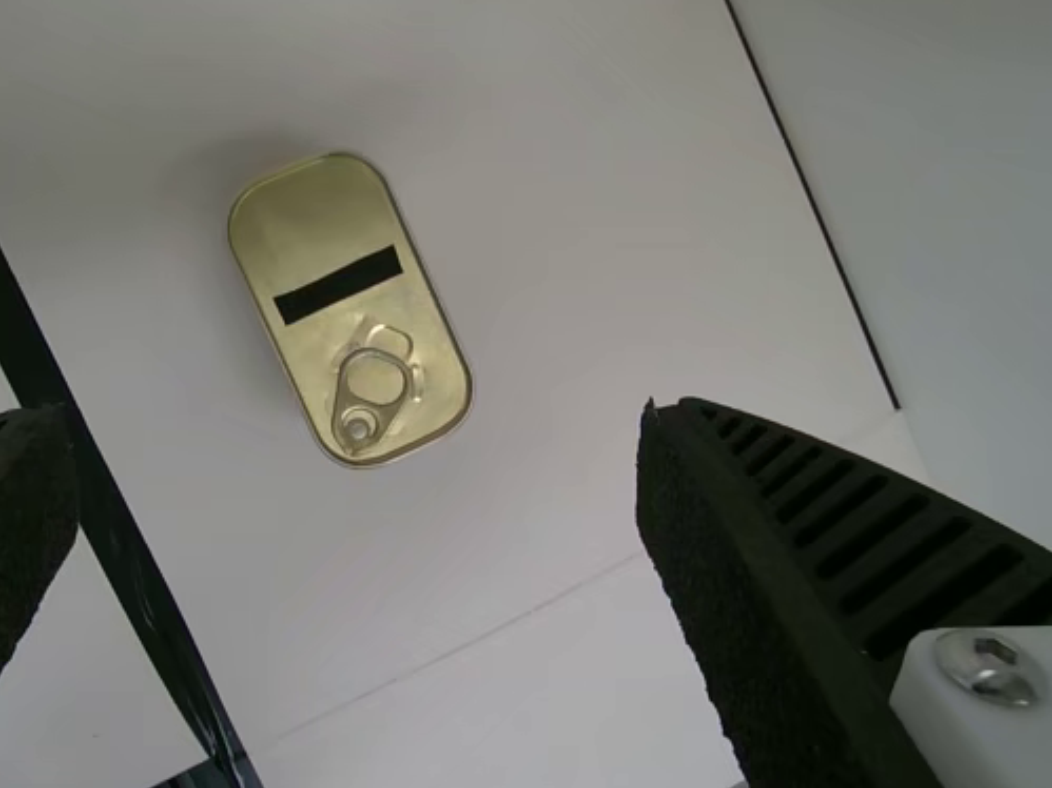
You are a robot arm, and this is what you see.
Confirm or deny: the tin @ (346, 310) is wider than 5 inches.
No

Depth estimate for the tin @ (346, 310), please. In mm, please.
272 millimeters

